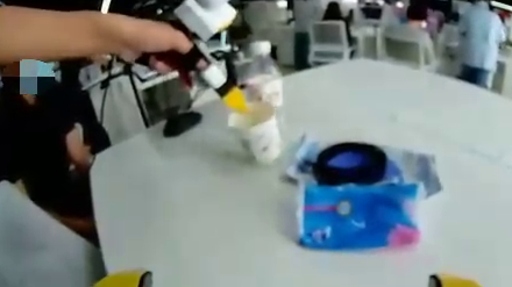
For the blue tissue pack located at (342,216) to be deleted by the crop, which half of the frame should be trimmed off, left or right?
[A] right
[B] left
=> A
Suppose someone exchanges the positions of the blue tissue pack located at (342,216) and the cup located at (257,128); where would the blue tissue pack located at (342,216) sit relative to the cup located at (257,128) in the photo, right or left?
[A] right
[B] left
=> B
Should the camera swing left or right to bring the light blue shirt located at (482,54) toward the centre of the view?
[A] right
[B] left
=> A
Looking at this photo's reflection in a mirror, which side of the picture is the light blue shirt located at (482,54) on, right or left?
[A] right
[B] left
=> B
